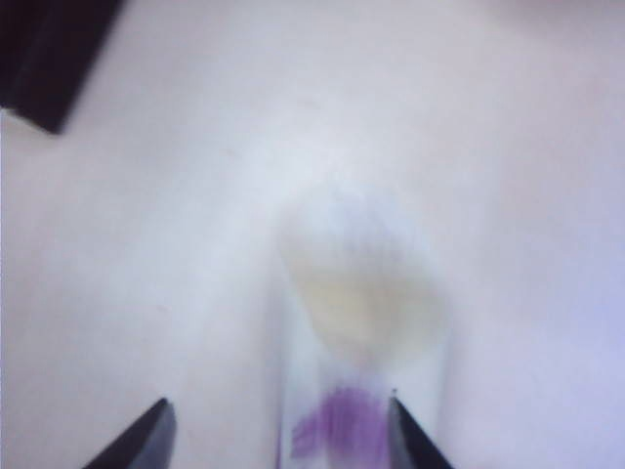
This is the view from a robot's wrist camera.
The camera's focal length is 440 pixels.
what is distance of the spot at (268, 286) to the camera
Report lengths in cm. Roughly is fine. Leave out the unit. 18
Does the spot at (237, 64) fall at a range of less than 36 cm from the camera? yes
How far off is the spot at (124, 264) from whoever took this picture in cm? Roughly is fine. Leave out the unit. 20
Which would the camera see as farther away: the spot at (334, 437) or the spot at (408, 53)? spot at (408, 53)
Measure how far the spot at (408, 53) and the spot at (237, 64) are from each other. Report lengths in cm. Roughly is fine. Leave out the unit. 8
What distance separates the spot at (312, 254) from the camera in cm? Roughly is fine. Leave out the unit. 18
Find the real distance, not the image one, between the spot at (274, 93) and the spot at (268, 286). Report lengths in cm. Roughly is fine. Leave out the unit. 9
